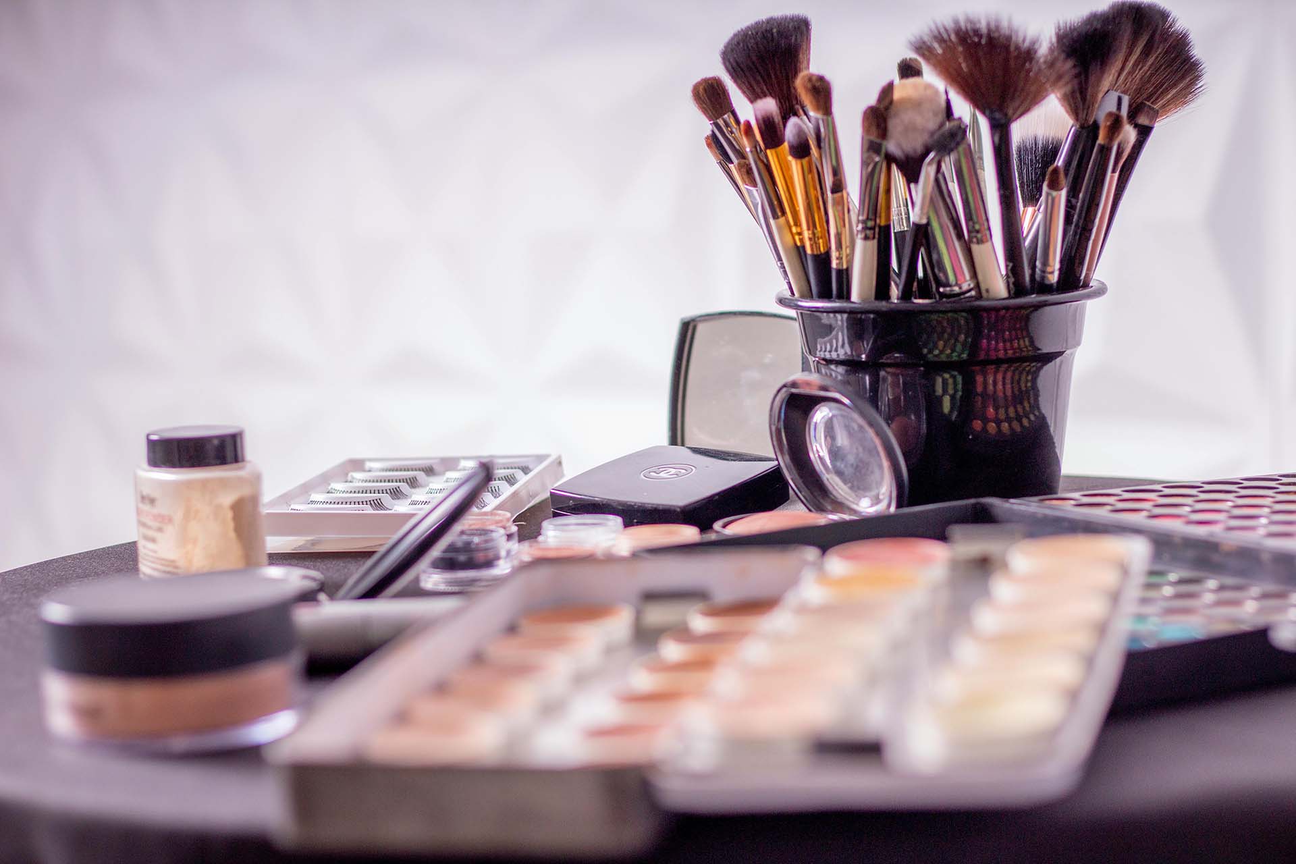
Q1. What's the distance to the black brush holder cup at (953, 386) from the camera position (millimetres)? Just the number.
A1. 745

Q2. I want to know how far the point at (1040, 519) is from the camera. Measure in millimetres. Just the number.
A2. 676

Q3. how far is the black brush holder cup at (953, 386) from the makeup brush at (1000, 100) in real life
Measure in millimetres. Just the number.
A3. 113

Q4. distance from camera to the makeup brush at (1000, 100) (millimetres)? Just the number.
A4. 725

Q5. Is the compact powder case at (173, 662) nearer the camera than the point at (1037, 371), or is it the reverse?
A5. compact powder case at (173, 662)

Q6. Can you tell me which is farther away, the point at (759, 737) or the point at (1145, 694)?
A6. point at (1145, 694)

